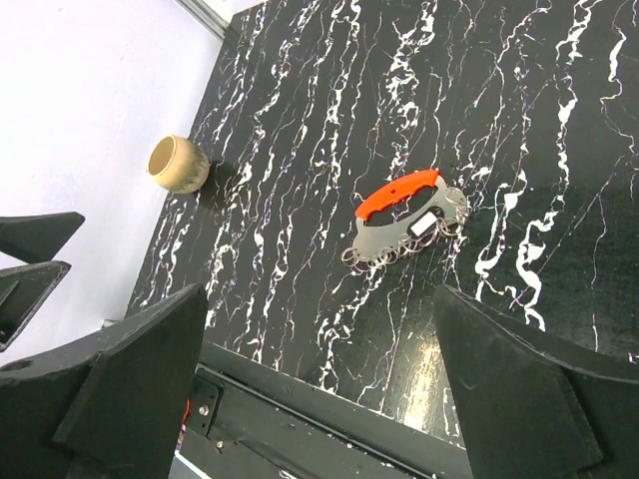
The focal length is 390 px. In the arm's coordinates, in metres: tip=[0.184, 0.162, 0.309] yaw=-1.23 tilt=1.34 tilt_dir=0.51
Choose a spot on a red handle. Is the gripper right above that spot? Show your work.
Red handle: at (404, 187)
Spot straight below the gripper: (506, 364)
Offset right in the image ≈ -0.078 m
Offset up in the image ≈ 0.218 m
Image right, in the arm's axes = (cos(yaw), sin(yaw)) = (cos(-1.23), sin(-1.23)) = (0.334, -0.942)
Image up, in the arm's axes = (-sin(yaw), cos(yaw)) = (0.942, 0.334)
Move = offset right × image right + offset up × image up = -0.078 × (0.334, -0.942) + 0.218 × (0.942, 0.334) = (0.179, 0.146) m
Target = tip + move = (0.184, 0.162) + (0.179, 0.146) = (0.363, 0.308) m
Distance to move = √(0.179² + 0.146²) = 0.231 m
Lined up (within 0.02 m)? 0.231 ≥ 0.02, so no
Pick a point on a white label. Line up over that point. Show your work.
White label: at (420, 227)
Spot straight below the gripper: (506, 364)
Offset right in the image ≈ -0.064 m
Offset up in the image ≈ 0.158 m
Image right, in the arm's axes = (cos(yaw), sin(yaw)) = (cos(-1.23), sin(-1.23)) = (0.334, -0.942)
Image up, in the arm's axes = (-sin(yaw), cos(yaw)) = (0.942, 0.334)
Move = offset right × image right + offset up × image up = -0.064 × (0.334, -0.942) + 0.158 × (0.942, 0.334) = (0.127, 0.113) m
Target = tip + move = (0.184, 0.162) + (0.127, 0.113) = (0.311, 0.275) m
Distance to move = √(0.127² + 0.113²) = 0.170 m
Already lined up (within 0.02 m)? 0.170 ≥ 0.02, so no
